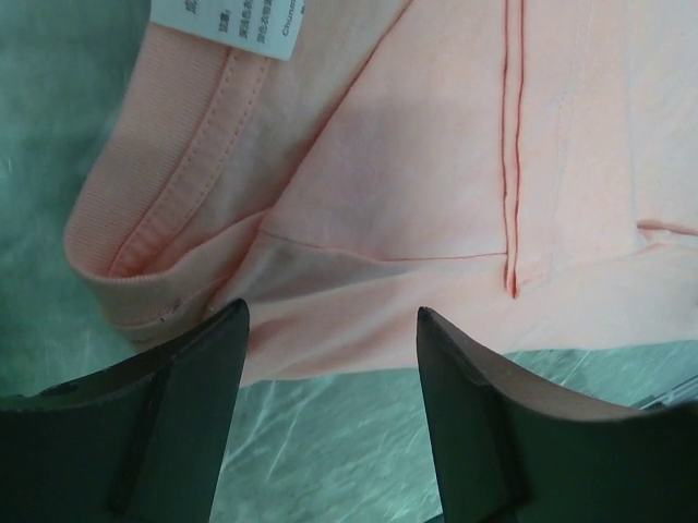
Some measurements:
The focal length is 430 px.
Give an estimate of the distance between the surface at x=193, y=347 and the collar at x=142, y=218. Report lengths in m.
Straight-line distance, the surface at x=193, y=347 to the collar at x=142, y=218: 0.041 meters.
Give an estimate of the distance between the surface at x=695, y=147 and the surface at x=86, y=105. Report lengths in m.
Straight-line distance, the surface at x=695, y=147 to the surface at x=86, y=105: 0.296 meters.
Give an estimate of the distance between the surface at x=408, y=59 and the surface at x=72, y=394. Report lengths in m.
Straight-line distance, the surface at x=408, y=59 to the surface at x=72, y=394: 0.122 meters.
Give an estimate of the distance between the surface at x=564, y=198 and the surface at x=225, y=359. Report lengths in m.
Straight-line distance, the surface at x=564, y=198 to the surface at x=225, y=359: 0.172 meters.
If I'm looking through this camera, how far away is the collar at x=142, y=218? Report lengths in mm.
The camera is separated from the collar at x=142, y=218 by 117 millimeters.
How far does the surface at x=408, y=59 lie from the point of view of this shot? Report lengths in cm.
The surface at x=408, y=59 lies at roughly 13.0 centimeters from the camera.
